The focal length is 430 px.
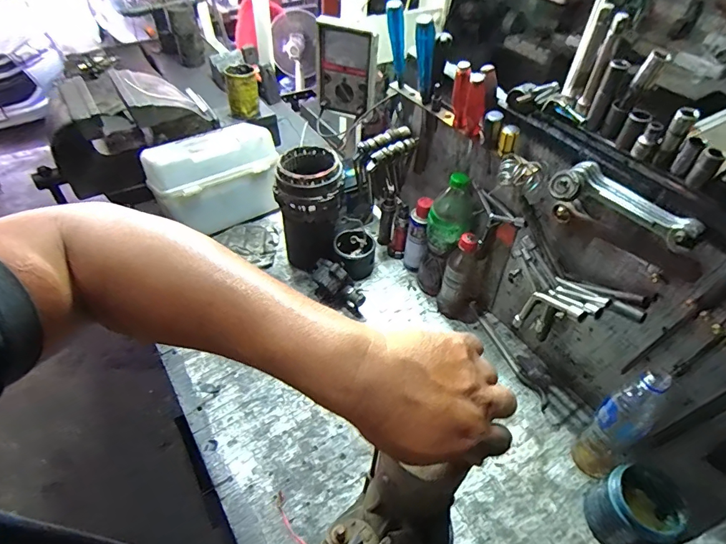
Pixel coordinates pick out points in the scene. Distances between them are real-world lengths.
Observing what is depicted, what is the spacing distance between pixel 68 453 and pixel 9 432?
0.23 meters

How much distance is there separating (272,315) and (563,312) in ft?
1.42

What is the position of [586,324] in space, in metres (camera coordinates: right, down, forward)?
(0.351, 0.083, 0.678)

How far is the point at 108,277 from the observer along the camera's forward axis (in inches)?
11.62

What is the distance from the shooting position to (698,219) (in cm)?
47.9

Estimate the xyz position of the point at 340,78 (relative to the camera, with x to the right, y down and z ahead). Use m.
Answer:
(-0.047, -0.394, 0.881)

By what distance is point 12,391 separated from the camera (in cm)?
158.4

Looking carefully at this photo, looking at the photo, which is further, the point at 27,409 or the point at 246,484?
the point at 27,409

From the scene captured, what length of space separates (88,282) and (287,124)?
3.791 ft

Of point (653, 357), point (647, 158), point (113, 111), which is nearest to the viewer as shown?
point (647, 158)

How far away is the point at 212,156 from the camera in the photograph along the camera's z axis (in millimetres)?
921

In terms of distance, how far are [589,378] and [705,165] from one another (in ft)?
1.30

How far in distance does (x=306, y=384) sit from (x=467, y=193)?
0.56m

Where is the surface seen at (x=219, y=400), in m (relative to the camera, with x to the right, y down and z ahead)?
(-0.240, 0.214, 0.721)

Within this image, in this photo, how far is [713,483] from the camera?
0.59m

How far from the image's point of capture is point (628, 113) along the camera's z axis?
0.50 metres

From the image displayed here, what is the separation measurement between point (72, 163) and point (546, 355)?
1.08 metres

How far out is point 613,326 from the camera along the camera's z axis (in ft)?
2.08

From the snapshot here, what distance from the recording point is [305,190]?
77.7 centimetres

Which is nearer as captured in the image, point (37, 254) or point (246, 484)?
point (37, 254)

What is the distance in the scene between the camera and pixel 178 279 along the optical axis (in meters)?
0.30

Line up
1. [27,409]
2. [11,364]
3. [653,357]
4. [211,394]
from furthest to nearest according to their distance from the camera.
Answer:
[27,409] → [211,394] → [653,357] → [11,364]

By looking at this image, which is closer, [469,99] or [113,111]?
[469,99]
